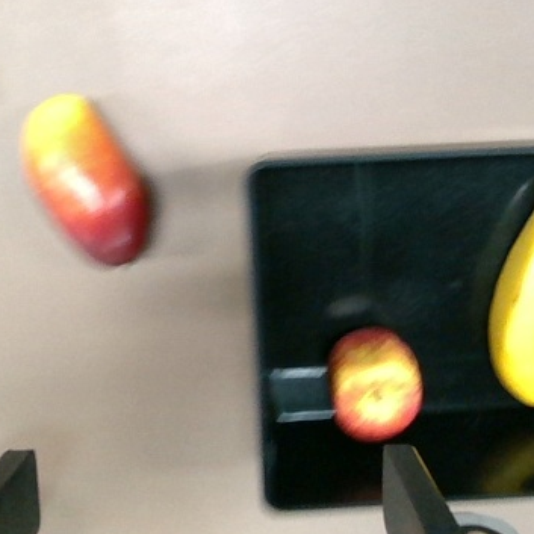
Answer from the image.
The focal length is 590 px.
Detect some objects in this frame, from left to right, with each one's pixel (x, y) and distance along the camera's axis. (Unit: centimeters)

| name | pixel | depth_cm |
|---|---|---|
| red yellow apple | [71, 159] | 37.7 |
| red yellow apple | [375, 378] | 41.8 |

